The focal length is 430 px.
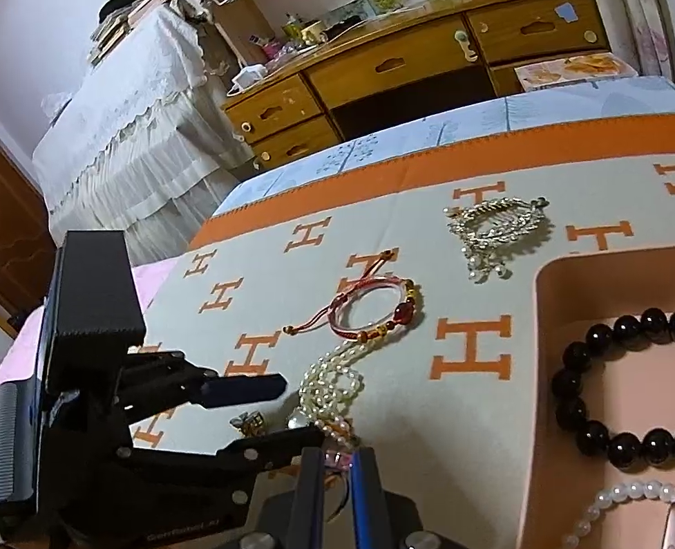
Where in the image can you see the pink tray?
[542,427]

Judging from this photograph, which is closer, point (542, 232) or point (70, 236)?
point (70, 236)

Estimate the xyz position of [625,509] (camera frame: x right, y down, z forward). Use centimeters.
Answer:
(11.5, 8.6, 11.8)

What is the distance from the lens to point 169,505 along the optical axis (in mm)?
144

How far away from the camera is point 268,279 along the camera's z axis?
392 mm

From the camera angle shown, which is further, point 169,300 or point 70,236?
point 169,300

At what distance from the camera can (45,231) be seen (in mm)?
2833

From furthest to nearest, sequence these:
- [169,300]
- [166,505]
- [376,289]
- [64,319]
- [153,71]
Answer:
[153,71]
[169,300]
[376,289]
[166,505]
[64,319]

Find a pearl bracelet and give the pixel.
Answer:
[635,491]

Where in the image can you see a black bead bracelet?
[646, 386]

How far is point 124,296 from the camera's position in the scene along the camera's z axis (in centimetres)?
13.2

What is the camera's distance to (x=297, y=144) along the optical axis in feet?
4.438

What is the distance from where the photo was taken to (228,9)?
1.362 meters

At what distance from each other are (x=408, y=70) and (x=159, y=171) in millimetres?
978

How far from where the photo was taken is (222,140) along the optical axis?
144.8cm

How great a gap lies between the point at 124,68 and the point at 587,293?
1811mm

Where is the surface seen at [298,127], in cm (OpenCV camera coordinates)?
(-12.4, -47.6, 130.3)

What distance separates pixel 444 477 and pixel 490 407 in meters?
0.041

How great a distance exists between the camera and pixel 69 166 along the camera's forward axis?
72.41 inches

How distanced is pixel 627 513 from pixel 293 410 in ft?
0.644
